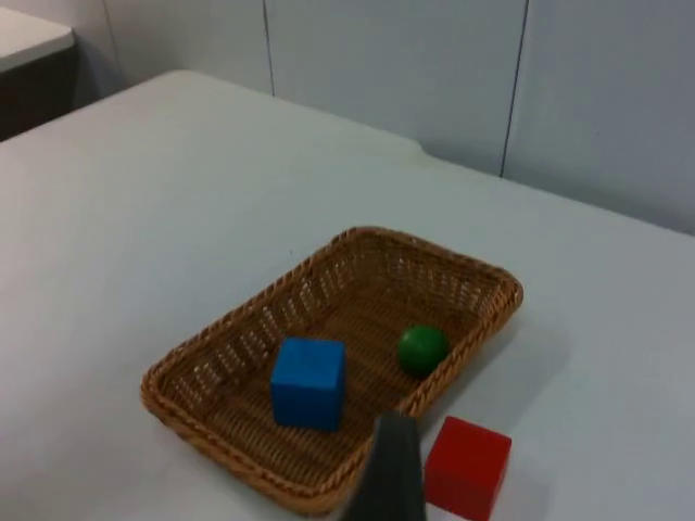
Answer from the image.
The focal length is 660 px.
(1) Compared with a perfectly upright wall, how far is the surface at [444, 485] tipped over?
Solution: 4°
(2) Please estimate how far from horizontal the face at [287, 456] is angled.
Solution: 0°
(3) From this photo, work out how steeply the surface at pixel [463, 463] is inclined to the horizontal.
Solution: 1°
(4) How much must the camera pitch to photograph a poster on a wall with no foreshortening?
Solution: 37°
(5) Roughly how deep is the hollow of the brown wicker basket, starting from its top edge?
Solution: 5.1 cm
